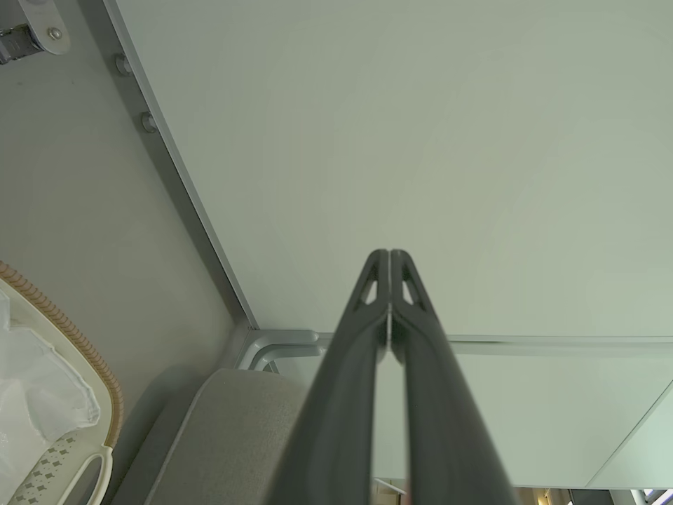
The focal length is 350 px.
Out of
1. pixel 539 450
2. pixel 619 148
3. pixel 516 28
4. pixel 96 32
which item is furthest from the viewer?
pixel 539 450

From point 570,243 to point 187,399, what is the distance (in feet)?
2.630

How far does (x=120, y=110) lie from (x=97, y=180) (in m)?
0.134

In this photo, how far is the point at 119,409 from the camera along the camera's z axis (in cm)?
43.7

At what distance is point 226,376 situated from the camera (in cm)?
71.3

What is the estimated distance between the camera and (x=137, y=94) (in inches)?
25.24

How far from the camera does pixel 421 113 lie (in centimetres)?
51.0

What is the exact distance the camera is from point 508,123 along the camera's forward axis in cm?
48.8

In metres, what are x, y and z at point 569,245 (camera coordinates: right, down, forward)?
(0.439, -0.012, 0.593)

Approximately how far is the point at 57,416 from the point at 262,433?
0.286m

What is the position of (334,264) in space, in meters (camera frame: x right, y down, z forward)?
(-0.001, 0.026, 0.738)

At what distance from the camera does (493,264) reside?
66.1cm

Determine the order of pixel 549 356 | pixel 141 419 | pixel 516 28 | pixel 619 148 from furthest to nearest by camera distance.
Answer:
pixel 549 356, pixel 141 419, pixel 619 148, pixel 516 28

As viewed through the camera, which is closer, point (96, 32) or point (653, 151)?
point (653, 151)

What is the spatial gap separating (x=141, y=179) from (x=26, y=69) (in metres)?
0.227

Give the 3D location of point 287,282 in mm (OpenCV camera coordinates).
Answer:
(-108, 67, 794)

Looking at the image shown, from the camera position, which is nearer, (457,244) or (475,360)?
(457,244)

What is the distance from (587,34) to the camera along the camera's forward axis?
0.393 meters

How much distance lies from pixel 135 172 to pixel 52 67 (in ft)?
0.633

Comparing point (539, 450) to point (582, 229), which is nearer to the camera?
point (582, 229)

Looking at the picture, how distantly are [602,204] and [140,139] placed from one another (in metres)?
0.832

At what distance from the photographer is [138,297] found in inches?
25.75

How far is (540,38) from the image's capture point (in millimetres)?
410
